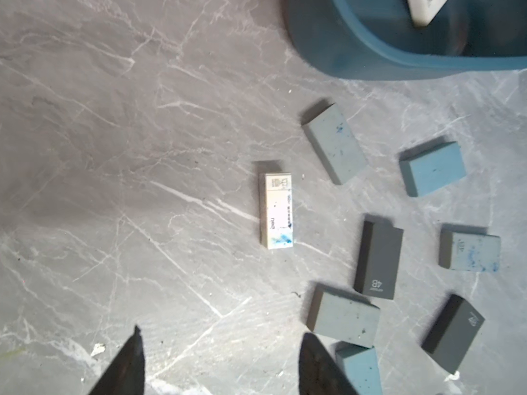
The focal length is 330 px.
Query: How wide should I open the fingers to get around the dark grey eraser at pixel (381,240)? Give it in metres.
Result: 0.027m.
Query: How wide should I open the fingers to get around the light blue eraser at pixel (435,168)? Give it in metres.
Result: 0.026m.
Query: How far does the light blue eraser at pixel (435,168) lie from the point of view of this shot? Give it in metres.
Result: 0.226m.
